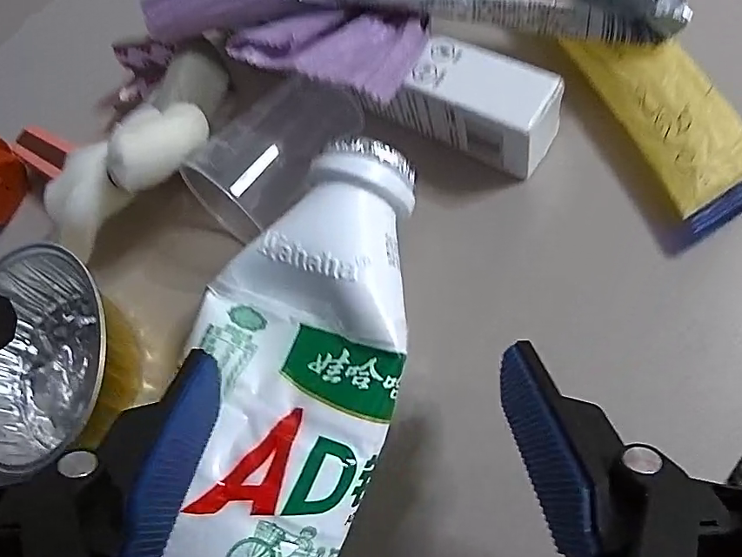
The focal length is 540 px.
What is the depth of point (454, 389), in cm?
14.9
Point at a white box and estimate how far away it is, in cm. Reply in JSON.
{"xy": [490, 105], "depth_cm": 16.0}
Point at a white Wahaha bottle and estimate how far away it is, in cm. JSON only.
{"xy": [302, 325], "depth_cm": 14.0}
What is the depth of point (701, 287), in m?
0.142
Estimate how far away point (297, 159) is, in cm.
17.6
